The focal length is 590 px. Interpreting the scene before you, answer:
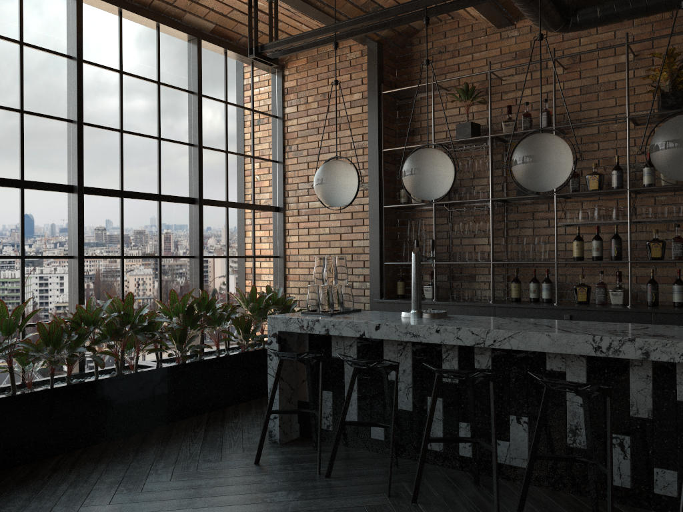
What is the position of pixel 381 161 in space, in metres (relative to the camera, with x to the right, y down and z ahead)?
(0.41, -0.96, 5.99)

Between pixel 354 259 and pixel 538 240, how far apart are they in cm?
187

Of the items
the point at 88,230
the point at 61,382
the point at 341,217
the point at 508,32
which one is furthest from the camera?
the point at 341,217

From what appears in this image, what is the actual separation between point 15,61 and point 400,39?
3586 millimetres

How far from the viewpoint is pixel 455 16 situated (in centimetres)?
582

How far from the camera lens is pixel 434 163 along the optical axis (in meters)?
3.70

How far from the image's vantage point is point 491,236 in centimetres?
530

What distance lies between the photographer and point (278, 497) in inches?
127

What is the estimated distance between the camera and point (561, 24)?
4612 millimetres

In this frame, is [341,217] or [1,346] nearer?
[1,346]

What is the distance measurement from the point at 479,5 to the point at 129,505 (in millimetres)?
4630

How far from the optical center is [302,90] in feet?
21.4

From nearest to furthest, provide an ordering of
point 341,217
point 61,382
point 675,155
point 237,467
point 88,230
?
point 675,155 < point 237,467 < point 61,382 < point 88,230 < point 341,217

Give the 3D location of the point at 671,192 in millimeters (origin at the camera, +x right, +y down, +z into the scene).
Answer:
(2684, -517, 4804)

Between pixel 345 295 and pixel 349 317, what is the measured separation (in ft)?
1.41

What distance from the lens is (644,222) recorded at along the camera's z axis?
492 centimetres

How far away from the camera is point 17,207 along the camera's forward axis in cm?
433

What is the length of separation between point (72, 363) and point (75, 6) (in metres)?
2.78

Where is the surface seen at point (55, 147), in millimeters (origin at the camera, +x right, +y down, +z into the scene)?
(-2211, -842, 4564)

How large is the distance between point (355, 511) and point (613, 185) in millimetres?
3403

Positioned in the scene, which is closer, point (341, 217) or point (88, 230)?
point (88, 230)

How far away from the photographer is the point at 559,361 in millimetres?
3247
